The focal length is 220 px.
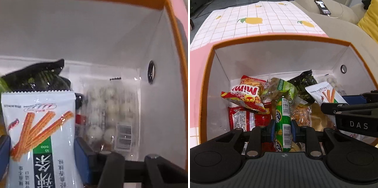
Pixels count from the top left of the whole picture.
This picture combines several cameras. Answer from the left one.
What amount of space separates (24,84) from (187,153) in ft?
0.536

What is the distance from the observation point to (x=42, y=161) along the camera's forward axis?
131mm

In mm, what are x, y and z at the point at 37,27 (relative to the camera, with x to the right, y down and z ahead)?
(-55, -66, 206)

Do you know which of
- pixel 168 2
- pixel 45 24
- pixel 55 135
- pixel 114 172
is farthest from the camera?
pixel 45 24

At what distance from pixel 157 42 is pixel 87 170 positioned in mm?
140

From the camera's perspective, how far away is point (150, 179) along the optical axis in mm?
76

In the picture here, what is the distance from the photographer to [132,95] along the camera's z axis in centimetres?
25.1

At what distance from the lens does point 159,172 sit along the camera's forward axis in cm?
8.1

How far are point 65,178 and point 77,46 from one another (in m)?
0.145

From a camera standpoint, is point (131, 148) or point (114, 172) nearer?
point (114, 172)

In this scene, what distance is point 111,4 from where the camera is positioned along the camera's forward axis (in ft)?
0.579

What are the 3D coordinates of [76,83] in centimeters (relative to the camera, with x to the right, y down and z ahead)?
(-2.0, -1.2, 25.2)

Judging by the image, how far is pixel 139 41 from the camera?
21.4 centimetres

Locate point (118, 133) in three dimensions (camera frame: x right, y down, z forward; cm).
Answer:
(2.4, 3.7, 20.9)

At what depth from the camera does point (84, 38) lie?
0.719 ft

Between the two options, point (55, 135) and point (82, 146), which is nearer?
point (82, 146)

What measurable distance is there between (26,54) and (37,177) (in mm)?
165

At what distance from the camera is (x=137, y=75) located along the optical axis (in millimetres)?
257

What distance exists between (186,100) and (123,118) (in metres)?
0.094

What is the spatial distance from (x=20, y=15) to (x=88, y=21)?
0.214 ft

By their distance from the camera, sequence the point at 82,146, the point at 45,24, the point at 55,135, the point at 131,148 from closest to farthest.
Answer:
the point at 82,146, the point at 55,135, the point at 45,24, the point at 131,148

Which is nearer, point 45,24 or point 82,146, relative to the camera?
point 82,146

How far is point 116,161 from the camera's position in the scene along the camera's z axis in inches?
3.63
